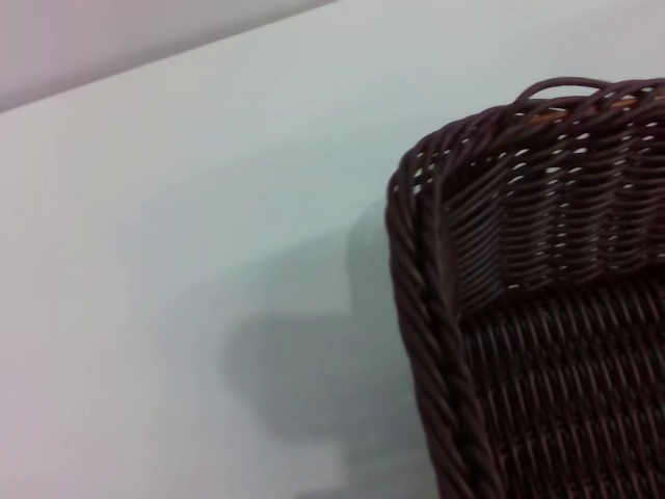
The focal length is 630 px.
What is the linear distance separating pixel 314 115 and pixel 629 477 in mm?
260

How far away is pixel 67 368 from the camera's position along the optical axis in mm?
338

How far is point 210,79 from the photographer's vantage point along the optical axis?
0.420 m

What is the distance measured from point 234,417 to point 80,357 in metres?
0.092

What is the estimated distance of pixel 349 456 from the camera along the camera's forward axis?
0.305 metres

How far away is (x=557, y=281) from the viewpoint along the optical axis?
1.058ft

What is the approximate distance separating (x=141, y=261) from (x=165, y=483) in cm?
12.4

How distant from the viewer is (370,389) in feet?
1.044

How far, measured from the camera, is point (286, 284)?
348 millimetres

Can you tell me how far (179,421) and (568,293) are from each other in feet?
0.680

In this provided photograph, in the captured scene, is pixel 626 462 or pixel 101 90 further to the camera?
pixel 101 90

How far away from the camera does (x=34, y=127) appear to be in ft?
1.358

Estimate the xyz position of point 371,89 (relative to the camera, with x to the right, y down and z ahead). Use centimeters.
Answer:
(2.9, -10.3, 40.3)

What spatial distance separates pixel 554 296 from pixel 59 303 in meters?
0.266

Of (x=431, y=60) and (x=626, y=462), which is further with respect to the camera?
(x=431, y=60)

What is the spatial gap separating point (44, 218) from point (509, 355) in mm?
277

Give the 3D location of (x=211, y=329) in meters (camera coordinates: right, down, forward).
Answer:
(-0.062, 0.041, 0.342)

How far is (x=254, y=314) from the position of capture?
1.124 feet

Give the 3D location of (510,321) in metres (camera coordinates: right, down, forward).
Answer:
(0.093, 0.035, 0.319)

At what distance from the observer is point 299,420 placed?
0.315m
